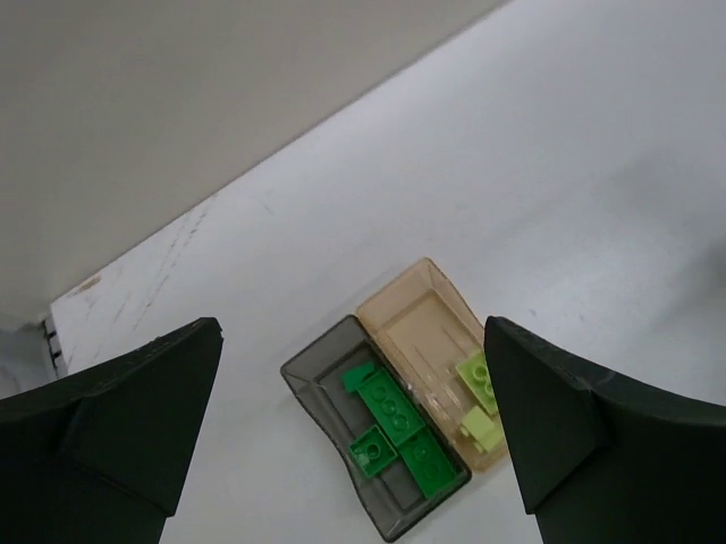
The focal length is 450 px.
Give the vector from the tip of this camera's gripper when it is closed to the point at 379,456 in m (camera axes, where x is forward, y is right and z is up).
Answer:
(0.230, 0.017, -0.136)

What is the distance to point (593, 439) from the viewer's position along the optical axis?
7.8cm

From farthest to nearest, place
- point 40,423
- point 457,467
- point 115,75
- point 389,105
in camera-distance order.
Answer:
point 389,105, point 115,75, point 457,467, point 40,423

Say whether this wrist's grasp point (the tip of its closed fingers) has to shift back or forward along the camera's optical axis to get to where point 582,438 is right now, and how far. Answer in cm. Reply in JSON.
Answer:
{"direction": "back", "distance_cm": 6.7}

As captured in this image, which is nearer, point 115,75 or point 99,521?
point 99,521

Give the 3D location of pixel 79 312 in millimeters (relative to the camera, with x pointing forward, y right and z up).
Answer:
(532, -347, -41)

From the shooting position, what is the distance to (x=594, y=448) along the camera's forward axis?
0.08 m

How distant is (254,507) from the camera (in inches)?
15.99

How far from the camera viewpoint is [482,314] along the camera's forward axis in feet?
1.38

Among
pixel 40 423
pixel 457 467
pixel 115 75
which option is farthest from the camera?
pixel 115 75

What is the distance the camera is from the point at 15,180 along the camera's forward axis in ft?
1.33

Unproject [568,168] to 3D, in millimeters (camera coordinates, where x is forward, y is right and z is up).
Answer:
(454, 208, 113)

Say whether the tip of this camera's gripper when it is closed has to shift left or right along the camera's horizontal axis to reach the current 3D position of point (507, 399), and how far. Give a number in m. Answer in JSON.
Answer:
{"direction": "right", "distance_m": 0.046}

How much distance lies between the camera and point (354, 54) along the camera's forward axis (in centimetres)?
49.6

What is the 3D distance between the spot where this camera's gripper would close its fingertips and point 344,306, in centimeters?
30.7

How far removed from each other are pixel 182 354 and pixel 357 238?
368mm

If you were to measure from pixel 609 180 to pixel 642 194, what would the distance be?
32 millimetres

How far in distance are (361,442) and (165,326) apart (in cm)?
26.4

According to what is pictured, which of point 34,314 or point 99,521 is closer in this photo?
point 99,521

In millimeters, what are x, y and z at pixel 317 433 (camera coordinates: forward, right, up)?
(417, -46, -146)

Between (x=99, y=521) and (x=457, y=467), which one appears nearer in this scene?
(x=99, y=521)

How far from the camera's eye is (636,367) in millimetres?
375

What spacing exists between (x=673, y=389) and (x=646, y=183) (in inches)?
7.78

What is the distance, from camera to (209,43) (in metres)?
0.40

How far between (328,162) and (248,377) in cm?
26.1

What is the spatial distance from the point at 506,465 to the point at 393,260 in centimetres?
21.8

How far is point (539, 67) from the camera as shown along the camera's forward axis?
0.51 metres
